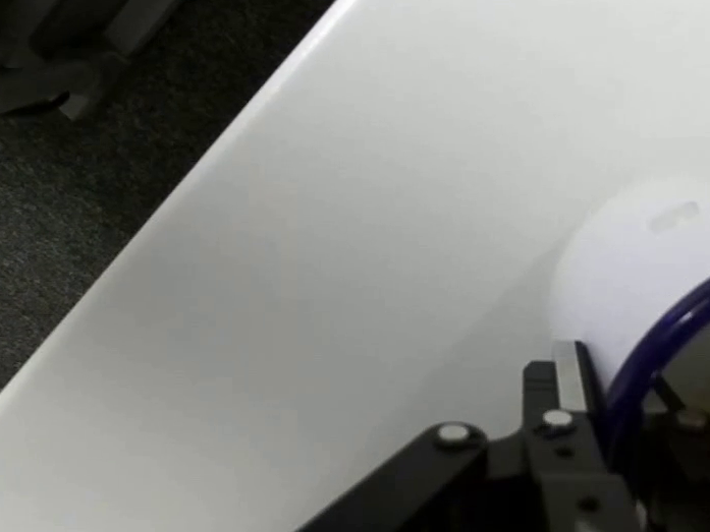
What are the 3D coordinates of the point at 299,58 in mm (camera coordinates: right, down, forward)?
(-13, -54, 189)

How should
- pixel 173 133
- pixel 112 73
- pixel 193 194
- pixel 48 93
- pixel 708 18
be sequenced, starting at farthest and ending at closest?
1. pixel 173 133
2. pixel 112 73
3. pixel 48 93
4. pixel 193 194
5. pixel 708 18

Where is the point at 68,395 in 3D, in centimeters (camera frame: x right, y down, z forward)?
(-8.8, 4.1, 22.9)

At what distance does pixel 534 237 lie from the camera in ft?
0.654

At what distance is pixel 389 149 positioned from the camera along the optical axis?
0.194 metres

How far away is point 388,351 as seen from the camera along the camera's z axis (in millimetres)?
216

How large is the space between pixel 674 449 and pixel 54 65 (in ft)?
2.953

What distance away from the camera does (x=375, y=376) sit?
0.718ft

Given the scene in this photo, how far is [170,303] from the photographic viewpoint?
216mm

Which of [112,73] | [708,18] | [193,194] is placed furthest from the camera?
[112,73]

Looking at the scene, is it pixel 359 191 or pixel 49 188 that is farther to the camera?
pixel 49 188

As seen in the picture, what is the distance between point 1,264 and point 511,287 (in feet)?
3.923

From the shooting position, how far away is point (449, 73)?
0.186 metres

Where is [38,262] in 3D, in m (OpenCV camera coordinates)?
(-0.509, -0.002, 1.223)

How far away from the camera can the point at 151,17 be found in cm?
99.9

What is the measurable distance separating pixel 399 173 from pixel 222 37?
0.940 metres

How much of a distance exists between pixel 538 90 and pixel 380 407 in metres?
0.108

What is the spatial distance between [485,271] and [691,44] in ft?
0.272

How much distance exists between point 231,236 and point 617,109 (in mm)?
114

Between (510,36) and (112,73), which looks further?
(112,73)

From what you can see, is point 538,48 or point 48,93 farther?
point 48,93

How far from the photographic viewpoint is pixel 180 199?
0.672 feet

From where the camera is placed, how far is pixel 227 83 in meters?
1.087
